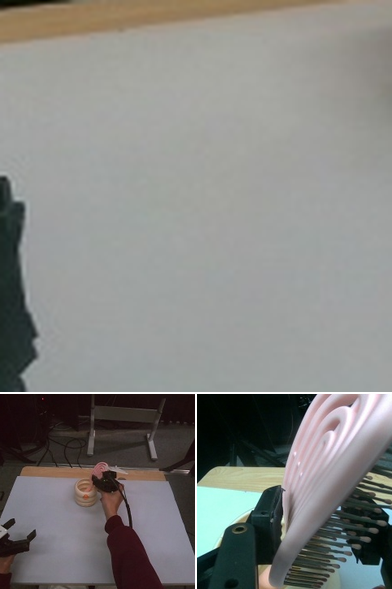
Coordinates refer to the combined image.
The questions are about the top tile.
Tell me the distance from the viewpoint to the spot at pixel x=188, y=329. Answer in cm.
25.1 cm

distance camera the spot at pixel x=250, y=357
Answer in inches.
9.4 in

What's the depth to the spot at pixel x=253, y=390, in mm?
229 mm

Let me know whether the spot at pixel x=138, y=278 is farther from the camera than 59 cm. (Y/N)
N

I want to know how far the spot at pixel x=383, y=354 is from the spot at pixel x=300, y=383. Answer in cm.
2.8 cm

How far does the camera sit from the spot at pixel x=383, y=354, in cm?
23.6 cm

